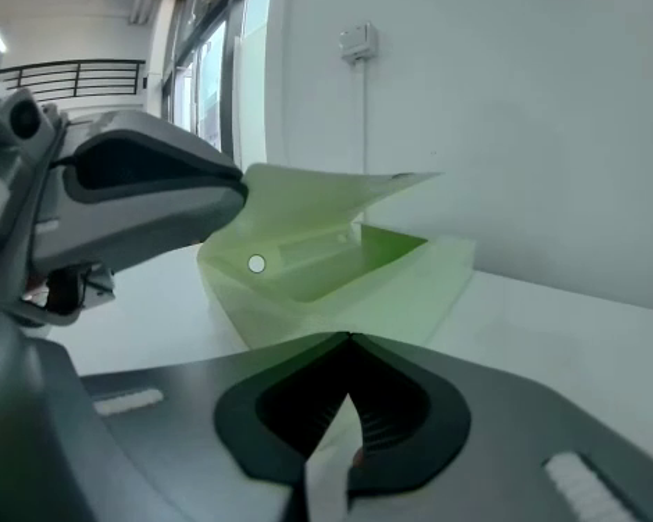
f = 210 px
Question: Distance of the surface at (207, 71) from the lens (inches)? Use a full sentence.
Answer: From the lens, the surface at (207, 71) is about 53.7 inches away.

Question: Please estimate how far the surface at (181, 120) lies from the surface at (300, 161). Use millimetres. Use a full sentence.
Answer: Measured in 3D, the distance from the surface at (181, 120) to the surface at (300, 161) is 2791 millimetres.

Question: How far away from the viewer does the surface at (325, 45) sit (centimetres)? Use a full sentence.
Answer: The surface at (325, 45) is at a depth of 39.8 centimetres.

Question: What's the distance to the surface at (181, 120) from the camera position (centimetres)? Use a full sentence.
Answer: Measured from the camera, the surface at (181, 120) is 209.7 centimetres away.

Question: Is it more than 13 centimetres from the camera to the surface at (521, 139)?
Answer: yes

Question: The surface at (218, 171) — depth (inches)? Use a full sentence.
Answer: The camera sees the surface at (218, 171) at a depth of 3.6 inches.

